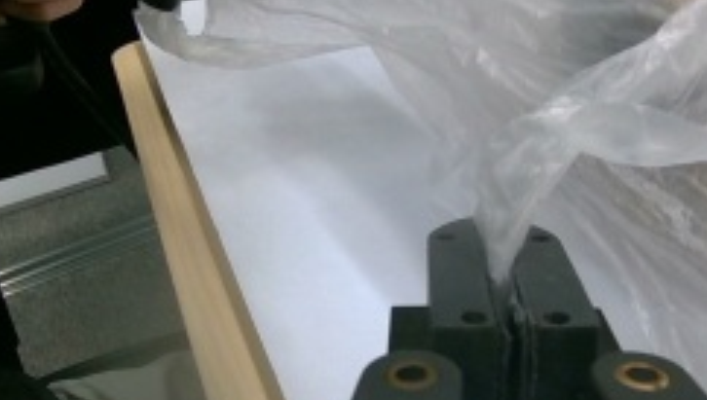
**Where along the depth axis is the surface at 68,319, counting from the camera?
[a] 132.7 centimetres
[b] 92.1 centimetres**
[a] 132.7 centimetres

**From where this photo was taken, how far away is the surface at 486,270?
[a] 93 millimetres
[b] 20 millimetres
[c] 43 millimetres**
[a] 93 millimetres

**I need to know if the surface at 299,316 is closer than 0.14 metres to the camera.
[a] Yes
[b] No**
[b] No

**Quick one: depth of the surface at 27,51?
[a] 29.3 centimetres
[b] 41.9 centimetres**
[b] 41.9 centimetres

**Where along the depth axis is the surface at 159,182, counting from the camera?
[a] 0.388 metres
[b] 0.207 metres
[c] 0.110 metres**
[a] 0.388 metres

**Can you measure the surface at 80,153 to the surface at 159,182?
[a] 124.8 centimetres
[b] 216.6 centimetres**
[a] 124.8 centimetres

